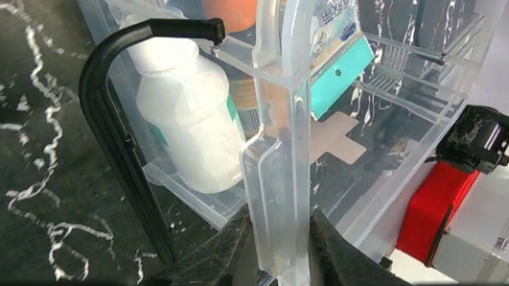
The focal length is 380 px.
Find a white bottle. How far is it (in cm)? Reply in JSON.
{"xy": [182, 95], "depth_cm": 15.8}
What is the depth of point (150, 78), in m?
0.15
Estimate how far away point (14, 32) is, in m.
0.14
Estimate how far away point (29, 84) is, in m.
0.16
